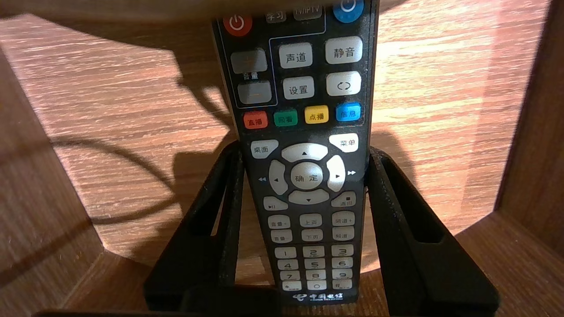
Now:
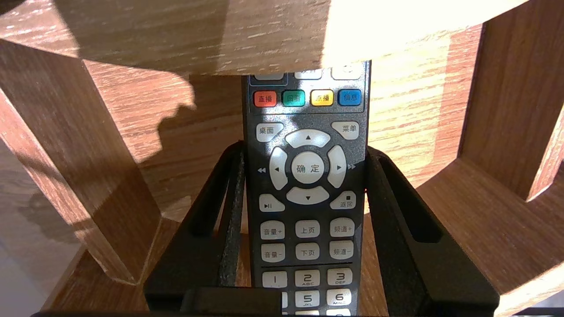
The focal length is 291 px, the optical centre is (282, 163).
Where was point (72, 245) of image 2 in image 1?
hidden
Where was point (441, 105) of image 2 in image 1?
[475, 140]
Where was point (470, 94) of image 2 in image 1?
[517, 128]
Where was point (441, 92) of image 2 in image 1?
[476, 122]
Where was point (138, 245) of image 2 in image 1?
[45, 291]
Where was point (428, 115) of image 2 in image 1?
[456, 151]
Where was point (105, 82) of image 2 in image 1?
[28, 73]
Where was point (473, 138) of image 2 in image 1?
[519, 187]
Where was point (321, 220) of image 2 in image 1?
moved
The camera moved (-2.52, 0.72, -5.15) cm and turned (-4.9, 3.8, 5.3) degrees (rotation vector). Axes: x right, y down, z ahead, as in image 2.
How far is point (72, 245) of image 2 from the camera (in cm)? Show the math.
Match in image 1: hidden, so can't triangulate
Estimated depth ~ 82.3 cm
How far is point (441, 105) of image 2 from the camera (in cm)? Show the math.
Match in image 1: (475, 140)
Lens distortion: small
Without the rotation = (475, 140) rotated by (4.9, -3.8, -5.3) degrees = (447, 100)
Disparity in x = 447 - 441 = 6 px, too small to triangulate
Estimated depth ~ 21.4 cm
